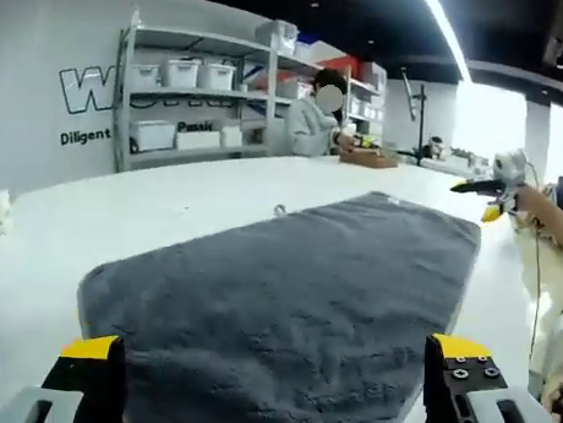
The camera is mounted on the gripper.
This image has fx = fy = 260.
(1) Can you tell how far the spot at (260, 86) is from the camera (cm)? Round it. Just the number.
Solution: 307
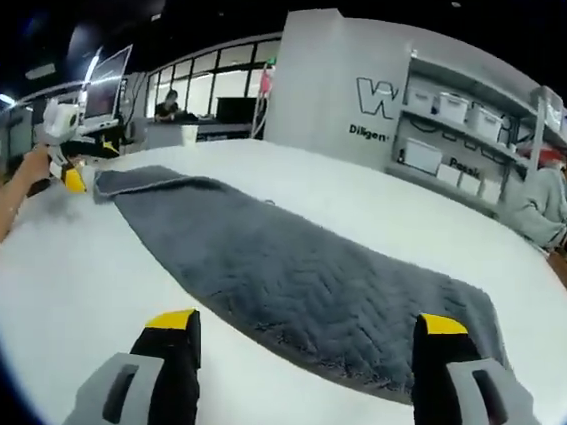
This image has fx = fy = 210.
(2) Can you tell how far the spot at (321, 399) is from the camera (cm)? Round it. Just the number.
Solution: 9
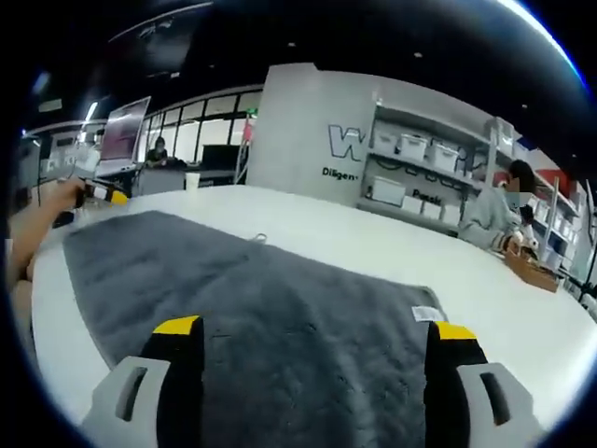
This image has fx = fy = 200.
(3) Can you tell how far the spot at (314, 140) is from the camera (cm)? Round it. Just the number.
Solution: 260
